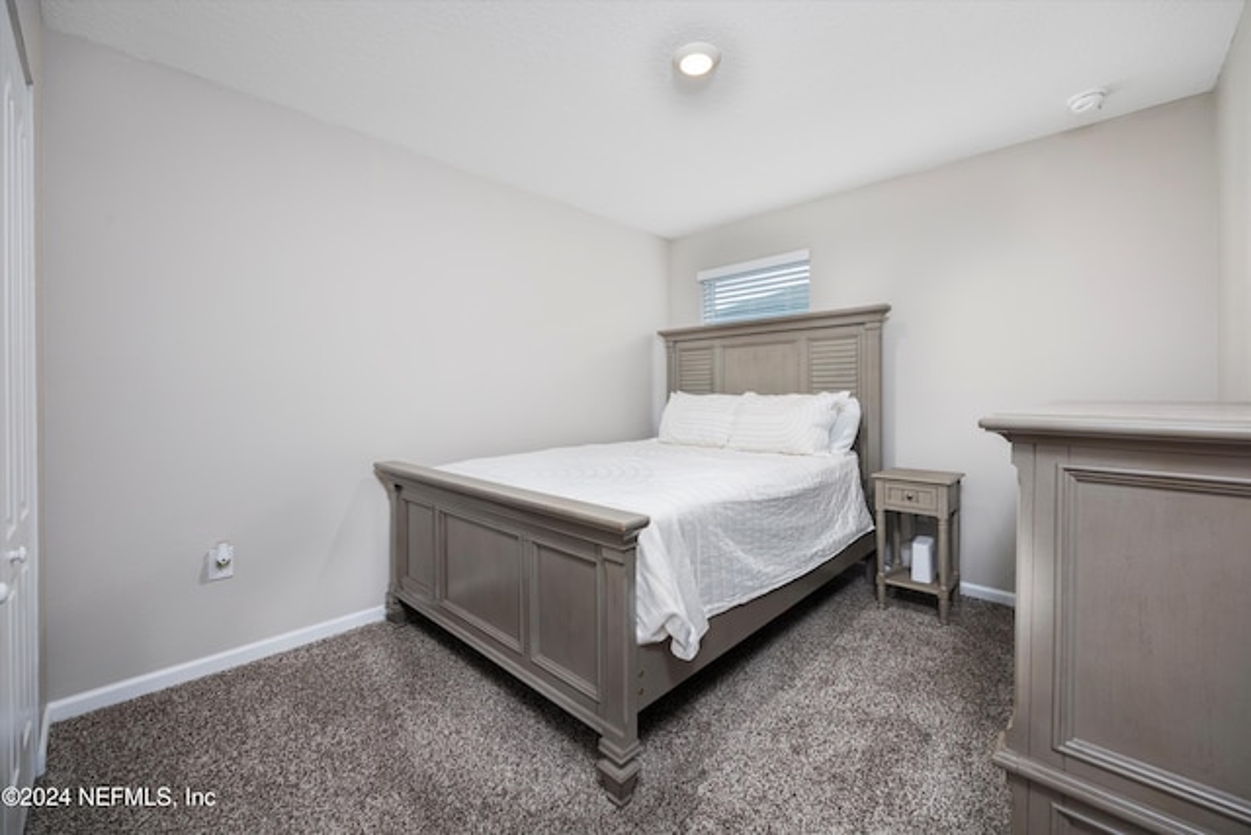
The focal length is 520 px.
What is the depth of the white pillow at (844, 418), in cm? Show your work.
Edge pixels: (848, 391), (842, 453)
Physical size ≈ 35.3 cm
Apparent size = sqrt((848 - 842)^2 + (453 - 391)^2) = 62 px
Distance from the camera = focal length * physical size / apparent size = 520 * 35.3 / 62 = 296.1 cm
